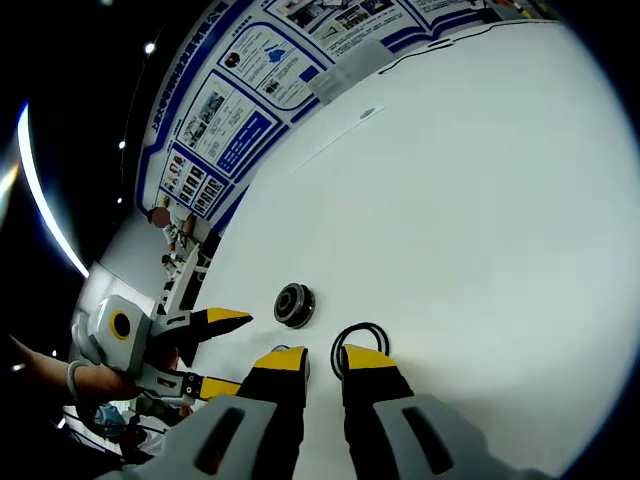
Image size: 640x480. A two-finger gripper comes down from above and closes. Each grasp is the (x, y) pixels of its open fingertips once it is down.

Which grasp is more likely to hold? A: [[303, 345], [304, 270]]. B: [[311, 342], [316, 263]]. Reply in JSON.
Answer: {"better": "A", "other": "slips"}

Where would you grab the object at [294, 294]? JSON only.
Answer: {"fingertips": [[284, 335], [310, 277]]}

